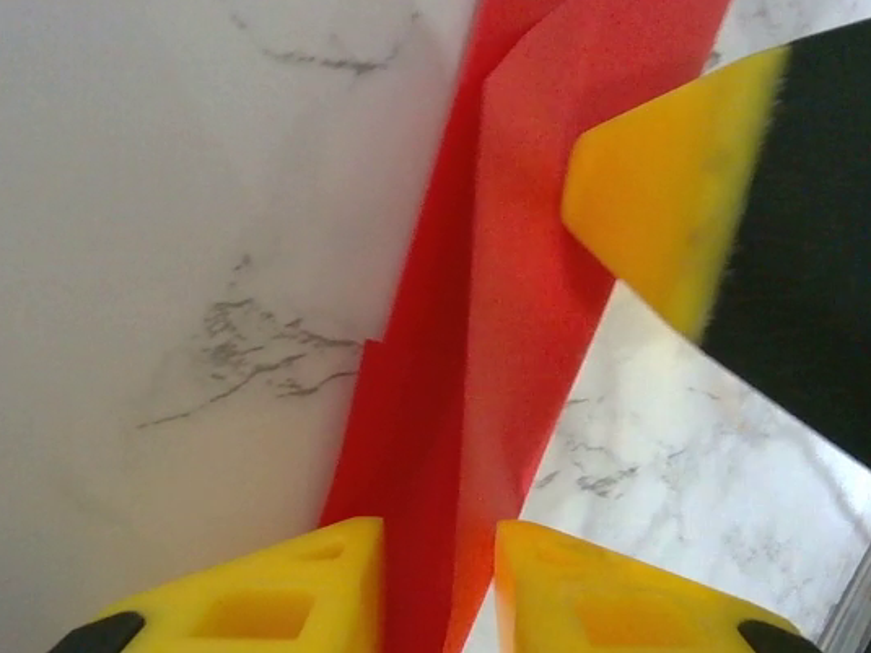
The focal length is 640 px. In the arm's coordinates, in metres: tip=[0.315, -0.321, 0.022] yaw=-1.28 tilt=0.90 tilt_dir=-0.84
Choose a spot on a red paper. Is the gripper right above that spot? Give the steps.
Red paper: at (577, 43)
Where the gripper would land: (410, 538)
Error right in the image ≈ 0.039 m
Error up in the image ≈ 0.081 m
Image right, in the arm's axes = (cos(yaw), sin(yaw)) = (cos(-1.28), sin(-1.28)) = (0.287, -0.958)
Image up, in the arm's axes = (-sin(yaw), cos(yaw)) = (0.958, 0.287)
Move = error right · image right + error up · image up = 0.039 · (0.287, -0.958) + 0.081 · (0.958, 0.287) = (0.089, -0.014) m
Target = tip + move = (0.315, -0.321) + (0.089, -0.014) = (0.404, -0.335) m
Length of the move = √(0.089² + (-0.014)²) = 0.090 m
Lined up (within 0.02 m)? 0.090 ≥ 0.02, so no
